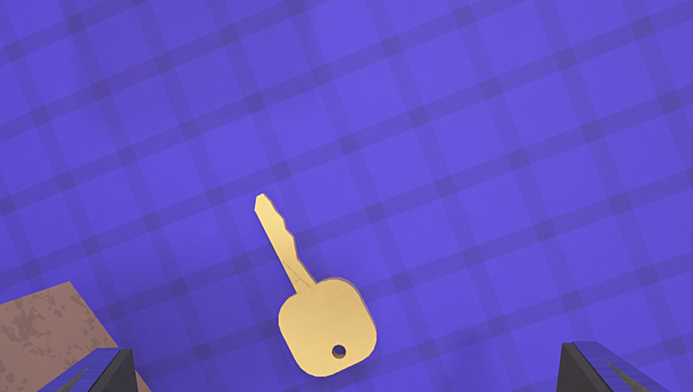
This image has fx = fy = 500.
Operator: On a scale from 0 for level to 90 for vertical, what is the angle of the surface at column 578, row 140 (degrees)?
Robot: 0 degrees
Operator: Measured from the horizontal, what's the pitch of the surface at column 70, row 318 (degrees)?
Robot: 90 degrees
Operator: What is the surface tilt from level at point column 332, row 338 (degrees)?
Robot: 0 degrees
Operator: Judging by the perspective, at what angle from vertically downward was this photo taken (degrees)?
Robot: 6 degrees
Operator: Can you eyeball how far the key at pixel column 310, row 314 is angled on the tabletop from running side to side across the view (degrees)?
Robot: 63 degrees
